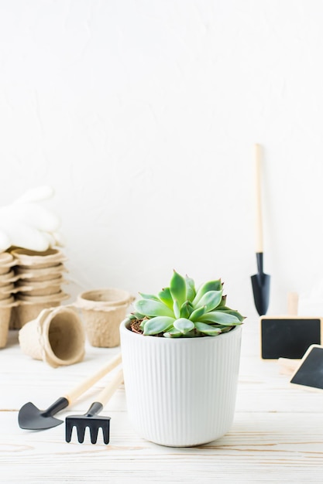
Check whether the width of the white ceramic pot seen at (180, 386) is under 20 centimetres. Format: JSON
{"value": true}

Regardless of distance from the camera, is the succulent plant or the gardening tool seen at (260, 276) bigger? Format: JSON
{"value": "gardening tool"}

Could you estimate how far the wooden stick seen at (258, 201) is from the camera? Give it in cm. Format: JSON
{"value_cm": 125.9}

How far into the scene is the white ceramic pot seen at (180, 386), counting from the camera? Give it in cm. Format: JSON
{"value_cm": 86.0}

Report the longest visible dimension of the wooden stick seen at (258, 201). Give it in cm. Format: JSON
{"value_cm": 14.5}

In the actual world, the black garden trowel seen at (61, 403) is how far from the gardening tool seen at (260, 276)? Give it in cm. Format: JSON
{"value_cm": 41.8}

